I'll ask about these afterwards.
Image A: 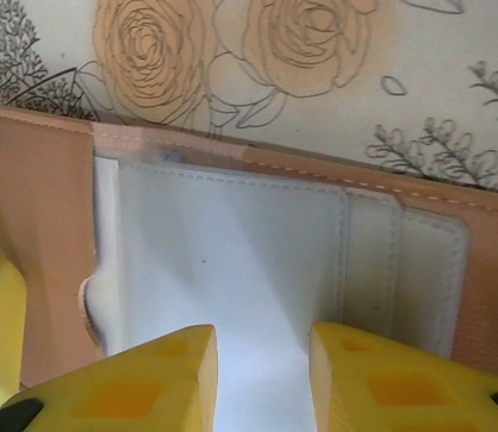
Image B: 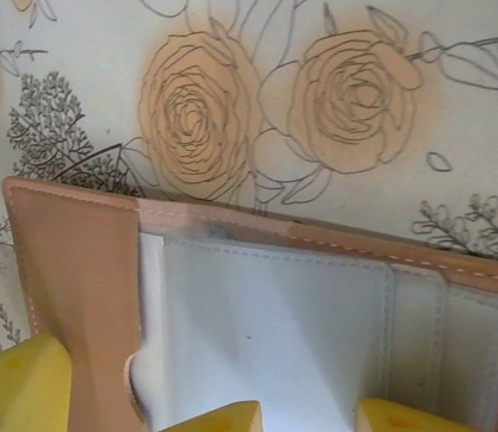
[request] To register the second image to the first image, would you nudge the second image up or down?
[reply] up
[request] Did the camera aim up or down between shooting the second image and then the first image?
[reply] down
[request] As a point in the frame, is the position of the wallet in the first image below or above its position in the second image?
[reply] above
